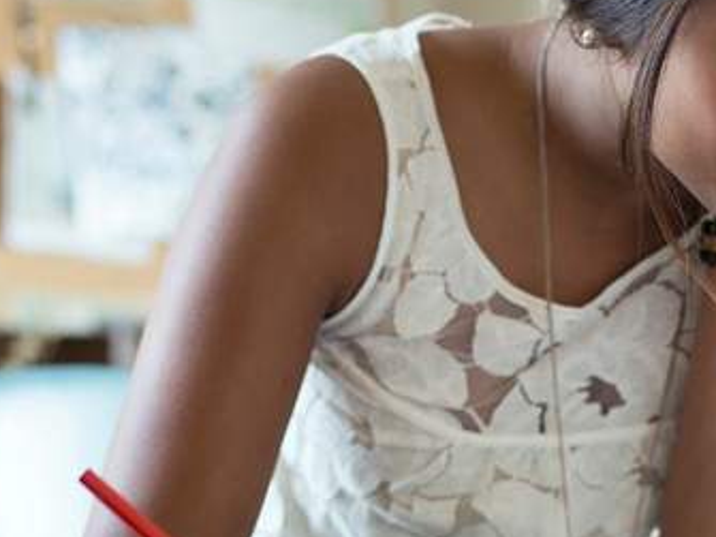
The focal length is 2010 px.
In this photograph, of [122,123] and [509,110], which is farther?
[122,123]

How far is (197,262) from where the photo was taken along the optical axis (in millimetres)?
1048

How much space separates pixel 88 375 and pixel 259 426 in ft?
1.12

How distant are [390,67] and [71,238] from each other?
4.00 ft

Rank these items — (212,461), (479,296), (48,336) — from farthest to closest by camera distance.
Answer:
1. (48,336)
2. (479,296)
3. (212,461)

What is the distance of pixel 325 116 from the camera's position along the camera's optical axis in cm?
113

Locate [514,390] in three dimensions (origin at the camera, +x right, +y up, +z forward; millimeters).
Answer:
(94, -73, 1206)

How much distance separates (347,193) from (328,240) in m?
0.03

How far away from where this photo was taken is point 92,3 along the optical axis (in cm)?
239

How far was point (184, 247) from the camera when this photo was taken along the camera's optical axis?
3.51 feet

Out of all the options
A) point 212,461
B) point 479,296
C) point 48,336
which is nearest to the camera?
point 212,461

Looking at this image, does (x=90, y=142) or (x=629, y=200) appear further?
(x=90, y=142)

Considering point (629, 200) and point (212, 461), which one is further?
point (629, 200)

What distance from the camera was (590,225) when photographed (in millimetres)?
1211

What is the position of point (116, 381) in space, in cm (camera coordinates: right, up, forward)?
(-16, -8, 136)

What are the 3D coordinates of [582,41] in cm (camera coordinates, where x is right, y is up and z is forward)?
(12, 12, 110)

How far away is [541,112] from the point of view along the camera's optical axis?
3.96ft

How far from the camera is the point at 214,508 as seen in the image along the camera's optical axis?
101 centimetres

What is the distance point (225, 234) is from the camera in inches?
41.3

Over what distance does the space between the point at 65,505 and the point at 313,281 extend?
0.86 ft

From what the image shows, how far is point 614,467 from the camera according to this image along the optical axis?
1.23 metres

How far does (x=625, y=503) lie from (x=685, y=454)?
2.0 inches

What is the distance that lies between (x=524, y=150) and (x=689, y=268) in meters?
0.12
